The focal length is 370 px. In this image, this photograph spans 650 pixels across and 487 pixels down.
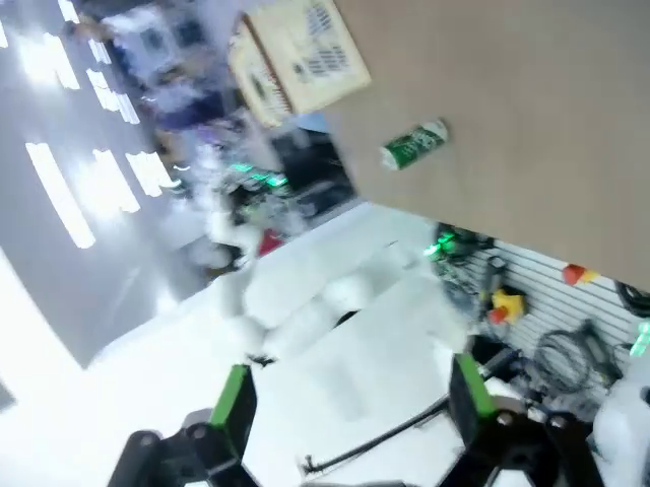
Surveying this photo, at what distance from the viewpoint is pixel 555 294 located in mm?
727

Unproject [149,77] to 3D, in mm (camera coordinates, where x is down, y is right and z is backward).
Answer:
(-2481, -2542, -4345)

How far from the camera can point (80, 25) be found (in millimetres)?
2969

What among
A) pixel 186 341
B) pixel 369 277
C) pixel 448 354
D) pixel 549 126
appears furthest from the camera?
pixel 186 341

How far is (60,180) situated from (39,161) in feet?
1.050

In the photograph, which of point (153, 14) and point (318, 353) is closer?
point (318, 353)

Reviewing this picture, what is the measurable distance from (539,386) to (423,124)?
81.1 centimetres

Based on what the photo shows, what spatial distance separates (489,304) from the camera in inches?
37.41

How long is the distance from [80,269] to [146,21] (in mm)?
3165

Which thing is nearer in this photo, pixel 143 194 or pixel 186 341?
pixel 186 341

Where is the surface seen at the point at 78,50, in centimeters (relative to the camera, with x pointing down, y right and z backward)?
(-247.9, -306.3, -323.5)

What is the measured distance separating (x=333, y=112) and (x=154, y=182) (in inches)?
196.85

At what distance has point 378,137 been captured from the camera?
0.870 metres

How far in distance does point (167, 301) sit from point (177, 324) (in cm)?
214.5

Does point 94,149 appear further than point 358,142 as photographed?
Yes

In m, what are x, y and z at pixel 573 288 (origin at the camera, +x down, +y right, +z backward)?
(0.074, 0.515, -0.660)

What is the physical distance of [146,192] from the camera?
5095 mm

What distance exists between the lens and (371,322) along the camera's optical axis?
2289mm

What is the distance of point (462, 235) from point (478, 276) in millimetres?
133

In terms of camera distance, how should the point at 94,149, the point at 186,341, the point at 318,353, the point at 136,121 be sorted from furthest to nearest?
the point at 136,121
the point at 94,149
the point at 318,353
the point at 186,341

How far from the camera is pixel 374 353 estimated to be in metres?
2.353

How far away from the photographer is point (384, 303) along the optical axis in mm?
2298

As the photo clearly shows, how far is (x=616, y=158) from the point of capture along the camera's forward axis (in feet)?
1.096
